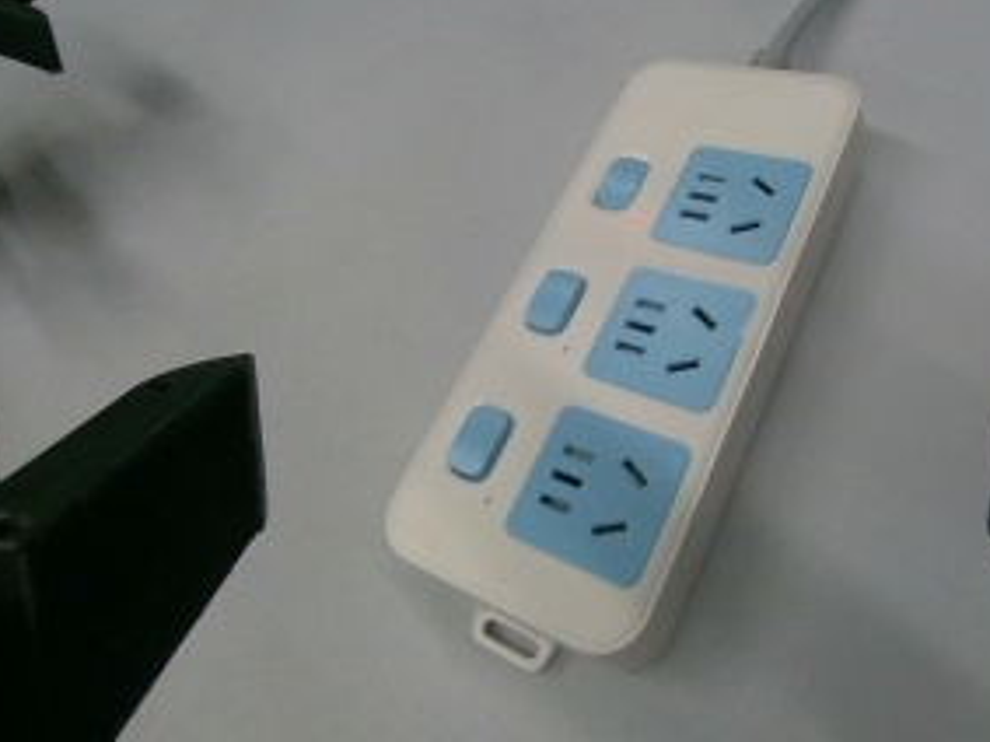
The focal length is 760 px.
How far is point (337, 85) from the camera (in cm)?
33.8
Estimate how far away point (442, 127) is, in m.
0.30
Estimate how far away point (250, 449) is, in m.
0.09
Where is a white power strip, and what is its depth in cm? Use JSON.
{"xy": [557, 505], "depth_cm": 17.3}
